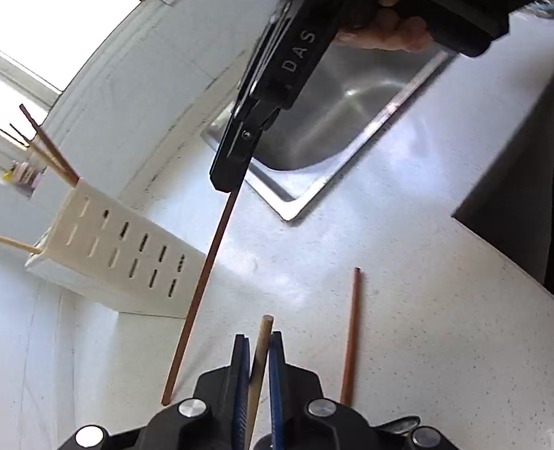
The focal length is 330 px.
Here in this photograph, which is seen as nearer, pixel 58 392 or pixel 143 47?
pixel 58 392

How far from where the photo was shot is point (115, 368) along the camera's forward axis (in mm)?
387

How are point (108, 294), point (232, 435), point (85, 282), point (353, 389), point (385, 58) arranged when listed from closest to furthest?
point (232, 435), point (353, 389), point (85, 282), point (108, 294), point (385, 58)

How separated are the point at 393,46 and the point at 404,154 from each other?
0.11 metres

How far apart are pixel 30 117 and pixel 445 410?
1.259 ft

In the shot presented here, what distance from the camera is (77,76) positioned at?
1.853ft

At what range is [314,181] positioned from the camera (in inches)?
12.31

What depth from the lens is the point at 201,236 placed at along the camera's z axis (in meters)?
0.41

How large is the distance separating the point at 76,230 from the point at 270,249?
0.18m

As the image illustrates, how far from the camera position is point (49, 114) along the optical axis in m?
0.57

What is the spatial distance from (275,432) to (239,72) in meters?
0.69

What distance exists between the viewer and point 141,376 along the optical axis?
338 mm

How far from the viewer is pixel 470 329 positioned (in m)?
0.16

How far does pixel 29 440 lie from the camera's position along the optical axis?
0.31 metres

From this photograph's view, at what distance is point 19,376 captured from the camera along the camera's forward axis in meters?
0.38

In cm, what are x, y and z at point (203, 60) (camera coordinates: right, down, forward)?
(-14.6, -34.3, 61.1)

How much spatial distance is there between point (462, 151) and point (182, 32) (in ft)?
1.89

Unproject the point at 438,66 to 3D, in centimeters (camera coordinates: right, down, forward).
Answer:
(16.8, -17.1, 29.0)

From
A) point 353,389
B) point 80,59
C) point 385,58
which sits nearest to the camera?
point 353,389

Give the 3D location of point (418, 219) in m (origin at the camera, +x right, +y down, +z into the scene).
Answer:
(0.103, -0.006, 0.224)

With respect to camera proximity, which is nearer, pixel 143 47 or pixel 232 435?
pixel 232 435

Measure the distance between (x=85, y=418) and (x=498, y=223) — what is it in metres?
0.56

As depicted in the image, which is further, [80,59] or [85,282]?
[80,59]
